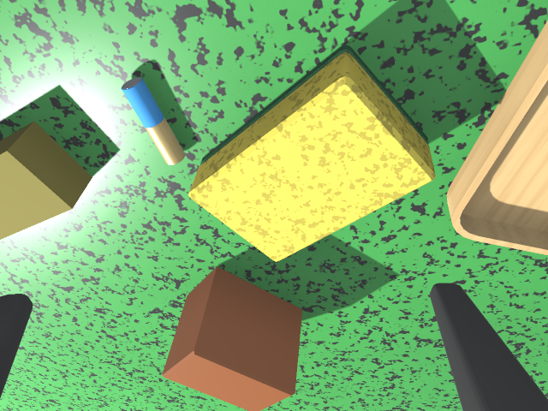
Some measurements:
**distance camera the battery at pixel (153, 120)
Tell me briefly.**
Around 20.7 cm.

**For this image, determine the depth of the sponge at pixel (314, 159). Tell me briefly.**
Its depth is about 18.6 cm.

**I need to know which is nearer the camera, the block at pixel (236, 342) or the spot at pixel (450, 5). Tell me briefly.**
The spot at pixel (450, 5) is in front.

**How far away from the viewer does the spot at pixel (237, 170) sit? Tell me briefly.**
I'd say 19.6 cm.

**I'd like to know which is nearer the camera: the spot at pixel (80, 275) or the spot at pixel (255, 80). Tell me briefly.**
Going with the spot at pixel (255, 80).

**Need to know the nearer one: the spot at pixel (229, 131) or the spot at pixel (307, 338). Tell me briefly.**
The nearer one is the spot at pixel (229, 131).

